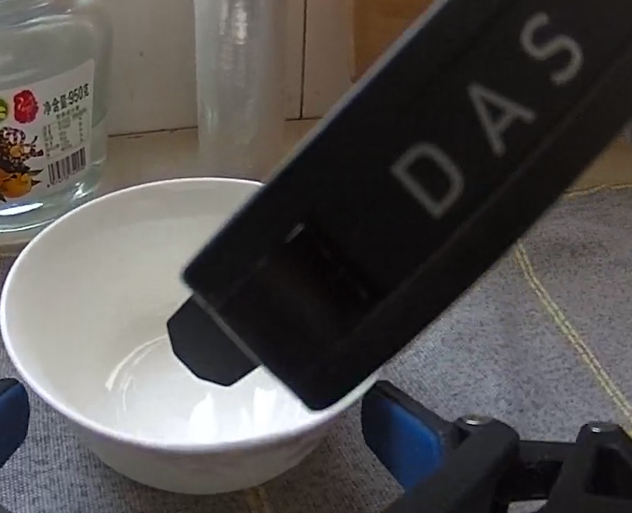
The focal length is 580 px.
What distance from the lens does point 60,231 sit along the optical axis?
0.17m

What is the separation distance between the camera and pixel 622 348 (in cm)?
23.1

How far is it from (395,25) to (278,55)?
0.220 ft

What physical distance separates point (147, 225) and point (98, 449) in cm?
9.0

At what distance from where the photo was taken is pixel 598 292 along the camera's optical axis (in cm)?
26.0

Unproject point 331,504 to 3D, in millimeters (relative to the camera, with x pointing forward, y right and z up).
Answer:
(162, 7, -74)

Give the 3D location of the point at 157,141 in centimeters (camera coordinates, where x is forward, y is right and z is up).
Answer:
(34.8, -9.8, 7.3)

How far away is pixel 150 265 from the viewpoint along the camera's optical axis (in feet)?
0.64

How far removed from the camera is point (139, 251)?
19.3 centimetres

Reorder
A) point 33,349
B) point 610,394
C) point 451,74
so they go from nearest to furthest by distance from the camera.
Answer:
point 451,74
point 33,349
point 610,394

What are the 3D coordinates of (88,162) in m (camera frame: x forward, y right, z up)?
(0.262, -0.109, 0.046)

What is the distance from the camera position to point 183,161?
32.9 cm

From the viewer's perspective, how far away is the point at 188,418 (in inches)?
7.04

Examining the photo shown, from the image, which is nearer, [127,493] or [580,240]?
[127,493]

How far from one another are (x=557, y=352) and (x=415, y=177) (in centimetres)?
20.3

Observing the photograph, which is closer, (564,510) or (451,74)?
(451,74)

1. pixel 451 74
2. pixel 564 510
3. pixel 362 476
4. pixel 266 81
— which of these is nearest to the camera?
pixel 451 74

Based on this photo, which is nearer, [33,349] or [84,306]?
[33,349]

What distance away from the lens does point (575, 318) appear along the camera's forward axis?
0.799ft

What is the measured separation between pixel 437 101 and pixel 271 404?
15.4 cm

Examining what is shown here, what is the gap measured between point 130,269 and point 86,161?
0.326 ft

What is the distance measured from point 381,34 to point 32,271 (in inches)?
8.64

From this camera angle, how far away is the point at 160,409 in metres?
0.18
